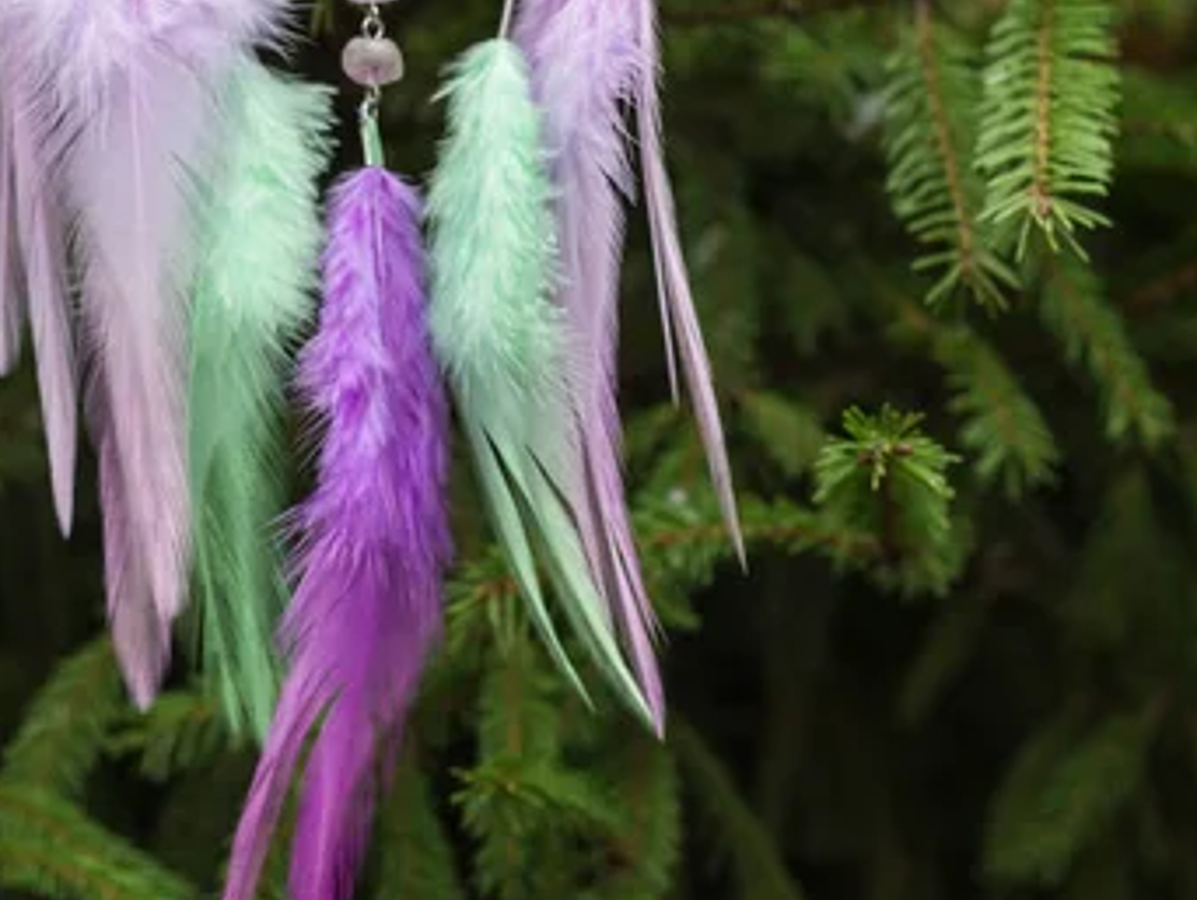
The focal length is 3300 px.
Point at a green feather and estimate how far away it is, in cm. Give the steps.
Location: (512, 341)
Edge pixels: (470, 54), (582, 691)
Size in the image = √((582 - 470)² + (691 - 54)²) = 647 px
Real size ≈ 10.1 cm
Depth = focal length · real size / size in the image = 3300 · 10.1 / 647 = 51.5 cm
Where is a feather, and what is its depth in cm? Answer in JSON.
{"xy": [355, 576], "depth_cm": 51.4}
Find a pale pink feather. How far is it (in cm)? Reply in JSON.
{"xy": [134, 190], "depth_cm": 51.4}
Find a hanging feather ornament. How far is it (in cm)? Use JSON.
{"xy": [593, 246], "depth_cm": 53.1}
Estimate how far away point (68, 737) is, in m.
0.674
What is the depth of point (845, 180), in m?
0.769
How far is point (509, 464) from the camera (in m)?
0.522
